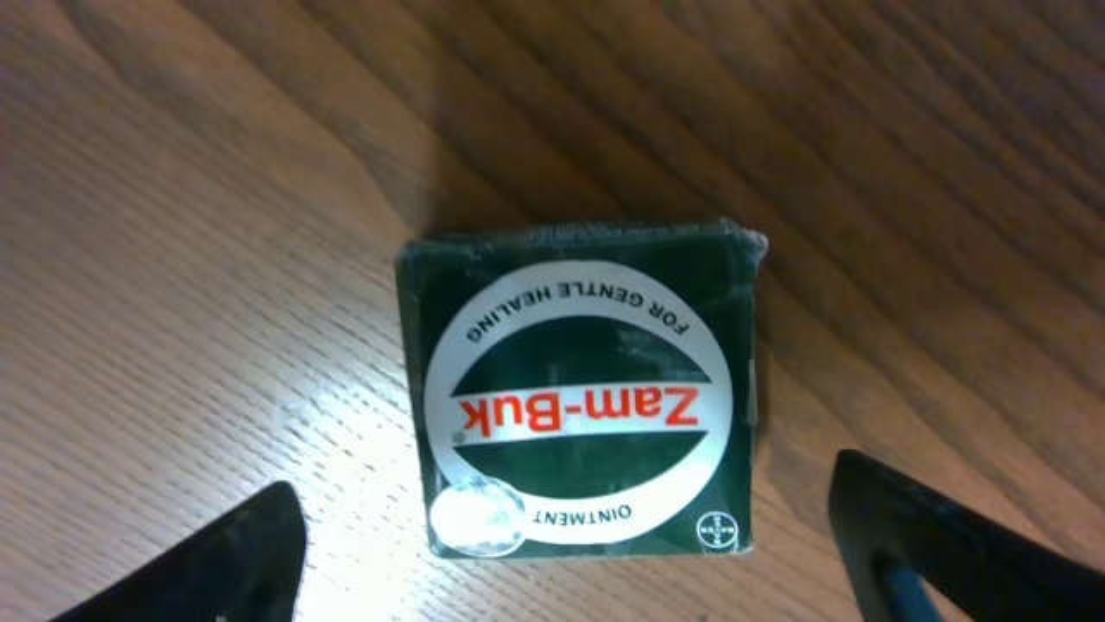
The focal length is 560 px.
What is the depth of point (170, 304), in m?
0.13
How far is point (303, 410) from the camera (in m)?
0.13
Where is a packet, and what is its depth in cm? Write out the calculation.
Location: (577, 322)
Opposite edges: (412, 393), (753, 387)
Span in pixels = sqrt((753 - 412)**2 + (393 - 387)**2) = 341 px
True span ~ 6.3 cm
Depth = focal length * true span / span in pixels = 560 * 6.3 / 341 = 10.3 cm
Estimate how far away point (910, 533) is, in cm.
6.8
